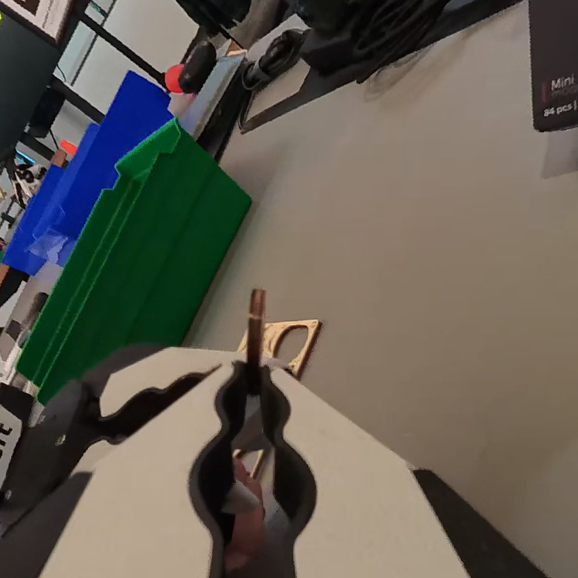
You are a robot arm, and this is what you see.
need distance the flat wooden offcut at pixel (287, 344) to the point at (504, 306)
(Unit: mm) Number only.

161

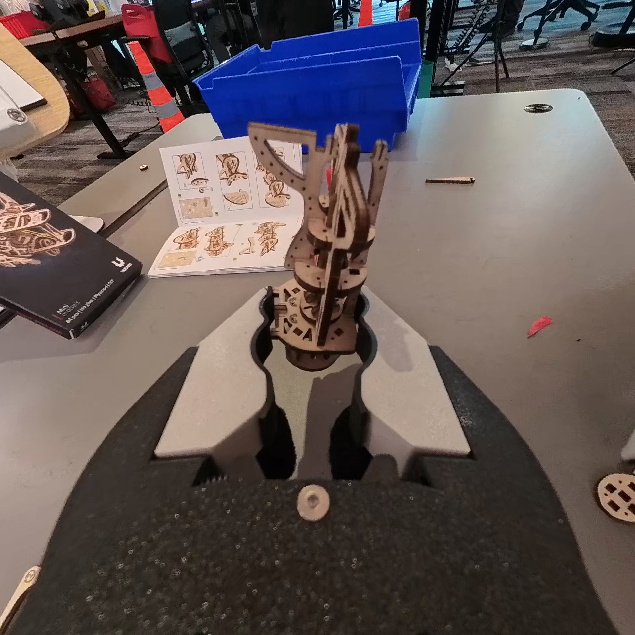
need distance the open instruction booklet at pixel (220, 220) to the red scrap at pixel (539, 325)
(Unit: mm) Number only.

336

